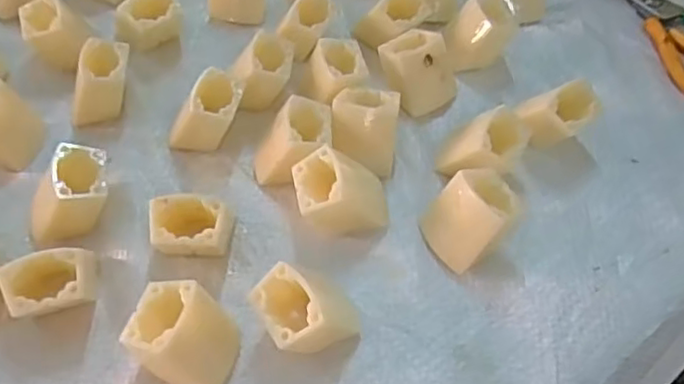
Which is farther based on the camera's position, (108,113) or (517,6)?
(517,6)

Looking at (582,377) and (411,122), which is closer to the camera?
(582,377)

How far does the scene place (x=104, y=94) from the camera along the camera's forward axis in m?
0.37

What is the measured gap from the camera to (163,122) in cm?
39.2

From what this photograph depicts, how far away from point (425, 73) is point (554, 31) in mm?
118

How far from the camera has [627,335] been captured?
31.9cm

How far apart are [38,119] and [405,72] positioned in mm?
214

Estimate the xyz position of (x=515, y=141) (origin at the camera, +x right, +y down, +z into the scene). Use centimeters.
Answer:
(9.3, -2.7, 35.3)

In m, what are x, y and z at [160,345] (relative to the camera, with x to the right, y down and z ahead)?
(-0.074, 0.063, 0.268)

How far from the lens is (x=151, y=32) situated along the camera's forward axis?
16.02 inches

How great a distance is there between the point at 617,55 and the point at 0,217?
385 mm

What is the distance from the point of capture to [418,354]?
30.2 centimetres

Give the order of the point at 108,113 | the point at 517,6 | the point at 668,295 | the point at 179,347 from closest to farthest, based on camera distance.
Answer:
1. the point at 179,347
2. the point at 668,295
3. the point at 108,113
4. the point at 517,6

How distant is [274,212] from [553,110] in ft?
0.53

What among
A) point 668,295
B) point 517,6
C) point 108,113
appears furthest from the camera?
point 517,6

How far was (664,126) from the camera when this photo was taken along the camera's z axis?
1.302 feet

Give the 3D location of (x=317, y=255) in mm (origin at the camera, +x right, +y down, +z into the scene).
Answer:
(-13, 32, 336)

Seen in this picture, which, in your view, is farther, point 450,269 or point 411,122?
point 411,122

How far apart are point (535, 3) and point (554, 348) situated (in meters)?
0.25

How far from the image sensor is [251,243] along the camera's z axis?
0.34m

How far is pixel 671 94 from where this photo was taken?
0.41 metres

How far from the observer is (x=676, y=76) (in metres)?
0.42

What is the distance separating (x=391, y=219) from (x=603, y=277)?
11.1 centimetres
